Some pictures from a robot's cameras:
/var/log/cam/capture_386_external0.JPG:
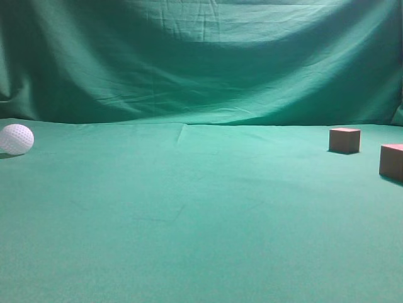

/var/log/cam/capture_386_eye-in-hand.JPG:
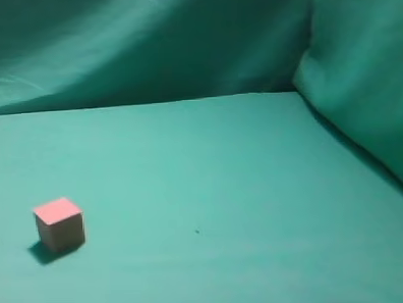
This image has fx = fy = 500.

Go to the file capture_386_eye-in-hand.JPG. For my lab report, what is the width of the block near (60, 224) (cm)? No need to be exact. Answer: about 4 centimeters
